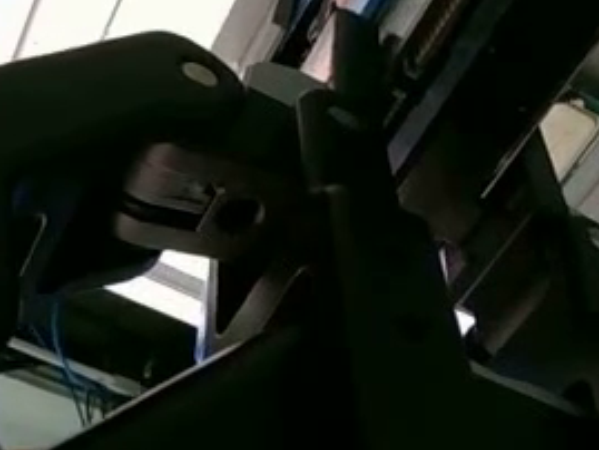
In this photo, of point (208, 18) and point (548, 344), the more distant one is point (208, 18).
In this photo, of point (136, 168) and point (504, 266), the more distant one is point (504, 266).
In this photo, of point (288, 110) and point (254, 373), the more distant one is point (288, 110).
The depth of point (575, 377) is 10.2 centimeters.
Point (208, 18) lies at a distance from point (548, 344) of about 19.7 centimeters.
